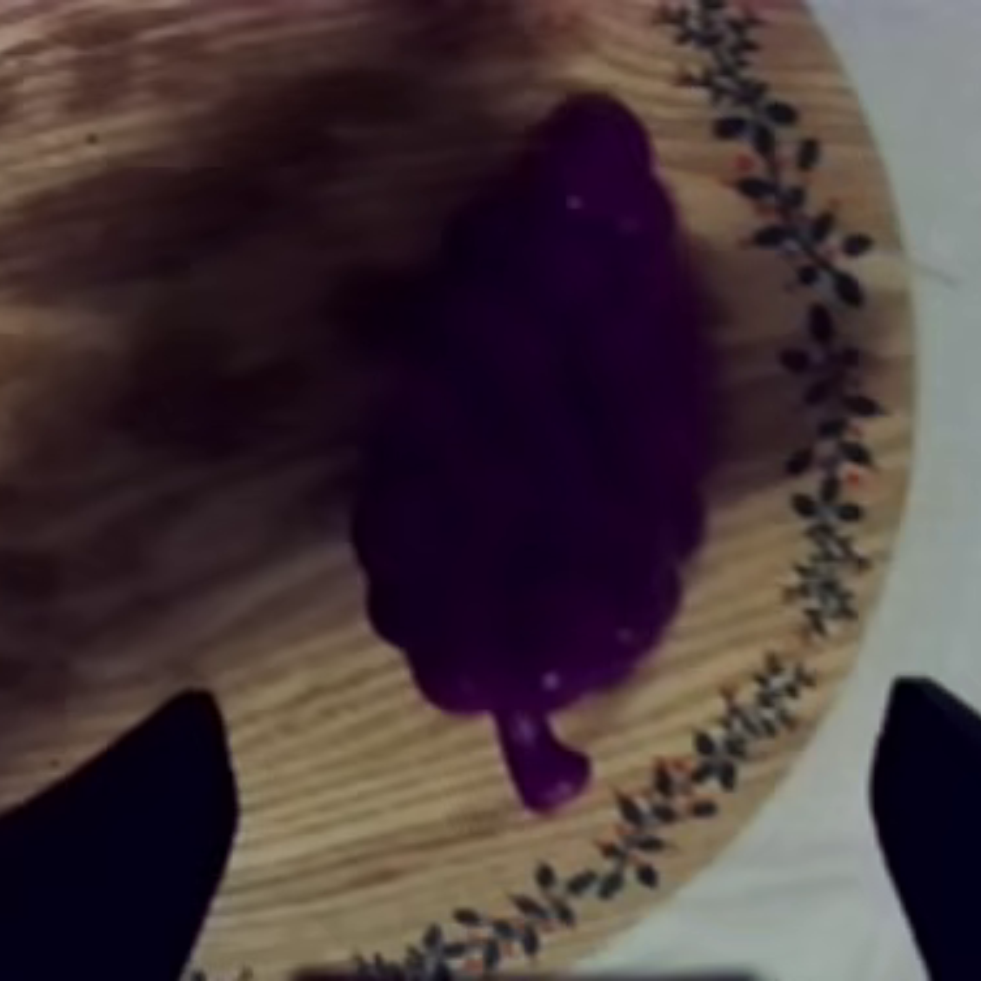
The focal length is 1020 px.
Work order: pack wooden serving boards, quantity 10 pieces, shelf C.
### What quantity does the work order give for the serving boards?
10 pieces

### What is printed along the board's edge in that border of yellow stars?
The border isn't yellow stars; it is dark leafy sprigs with small red dots.

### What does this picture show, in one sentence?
A dark purple toy-like bunch of grapes lies on a round wooden board with a leafy printed border, with two dark gripper tips at the lower edges.

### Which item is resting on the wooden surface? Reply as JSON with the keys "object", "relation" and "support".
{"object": "purple bunch of grapes", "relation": "on", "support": "round wooden board"}

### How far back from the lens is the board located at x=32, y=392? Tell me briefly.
Looks like 0.18 m.

